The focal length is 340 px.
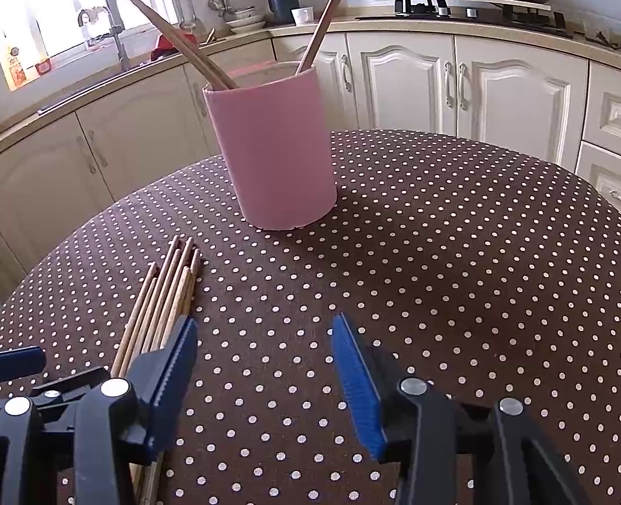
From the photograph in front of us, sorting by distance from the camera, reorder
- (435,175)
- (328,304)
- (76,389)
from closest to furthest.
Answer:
(76,389) → (328,304) → (435,175)

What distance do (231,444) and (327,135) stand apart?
20.4 cm

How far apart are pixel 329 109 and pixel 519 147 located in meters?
0.76

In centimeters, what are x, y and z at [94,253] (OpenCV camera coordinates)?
(-19.4, 0.3, 26.6)

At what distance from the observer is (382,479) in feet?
0.38

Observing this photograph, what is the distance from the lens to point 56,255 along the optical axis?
27.5 centimetres

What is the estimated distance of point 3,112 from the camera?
96.0 centimetres

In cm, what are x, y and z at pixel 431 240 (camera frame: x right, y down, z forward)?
(8.1, -0.7, 22.1)

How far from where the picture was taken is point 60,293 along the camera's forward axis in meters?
0.23

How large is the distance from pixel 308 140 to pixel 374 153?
127mm

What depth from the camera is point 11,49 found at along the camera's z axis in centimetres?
88.0

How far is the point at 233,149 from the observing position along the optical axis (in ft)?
0.73

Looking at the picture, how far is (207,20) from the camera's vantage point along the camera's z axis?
150.6 centimetres

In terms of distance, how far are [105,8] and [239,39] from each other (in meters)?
0.65

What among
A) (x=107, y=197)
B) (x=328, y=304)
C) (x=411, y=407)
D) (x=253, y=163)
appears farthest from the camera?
(x=107, y=197)

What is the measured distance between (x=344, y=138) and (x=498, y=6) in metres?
0.92

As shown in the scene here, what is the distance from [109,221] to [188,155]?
1008 millimetres

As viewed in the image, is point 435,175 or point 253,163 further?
point 435,175

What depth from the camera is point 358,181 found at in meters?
0.29

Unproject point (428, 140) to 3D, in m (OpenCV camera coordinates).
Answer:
(0.126, -0.115, 0.333)

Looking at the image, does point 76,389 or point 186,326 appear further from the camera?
point 76,389

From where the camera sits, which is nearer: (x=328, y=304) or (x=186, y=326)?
(x=186, y=326)

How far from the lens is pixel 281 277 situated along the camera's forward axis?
21.5cm
